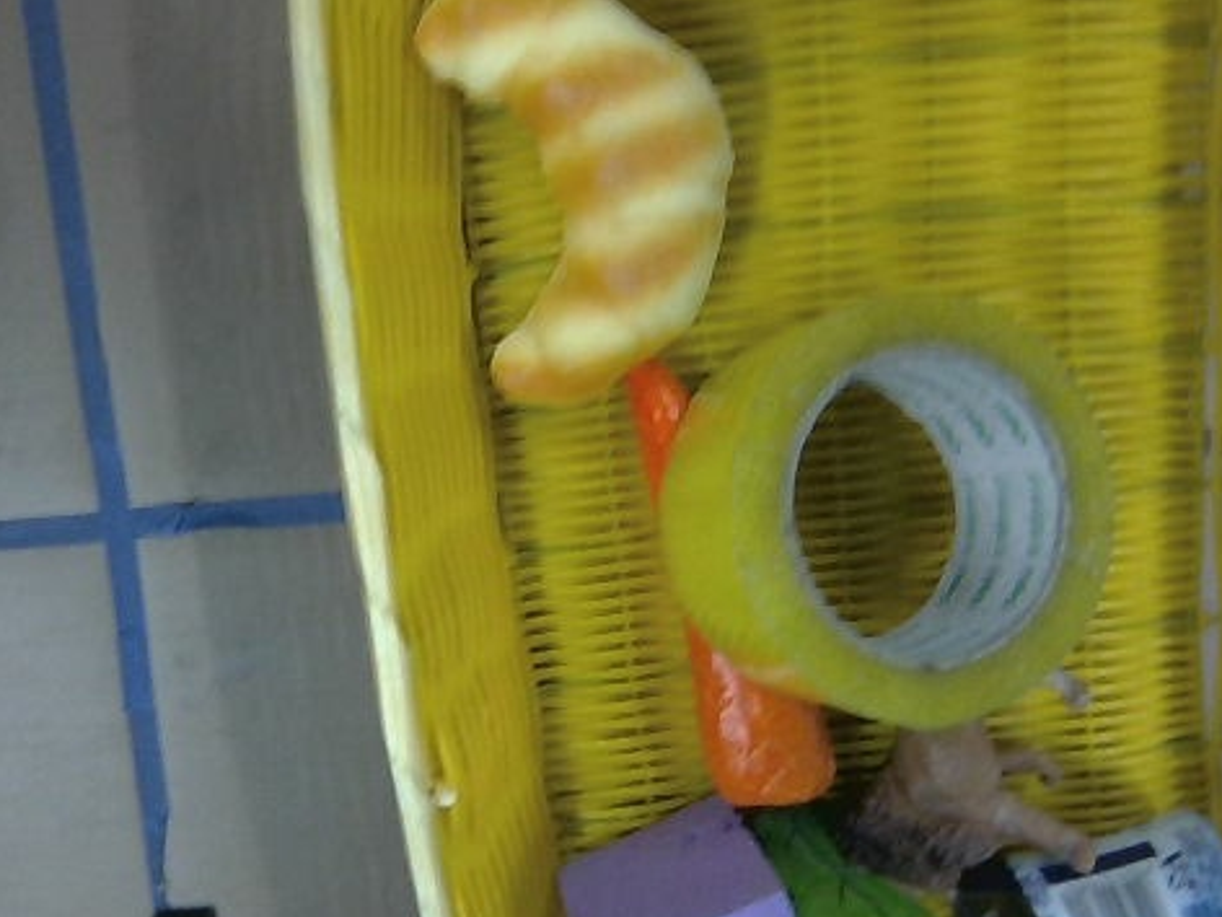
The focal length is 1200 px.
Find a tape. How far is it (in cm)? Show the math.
Location: (982, 387)
Endpoints: (661, 512), (1109, 512)
Span in pixels = 1109 − 661 = 448 px
True span ≈ 11.5 cm
Distance from the camera = focal length × true span ÷ span in pixels = 1200 × 11.5 ÷ 448 = 30.8 cm
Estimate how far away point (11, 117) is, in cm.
34.8
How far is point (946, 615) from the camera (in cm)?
33.2
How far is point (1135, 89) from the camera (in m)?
0.338
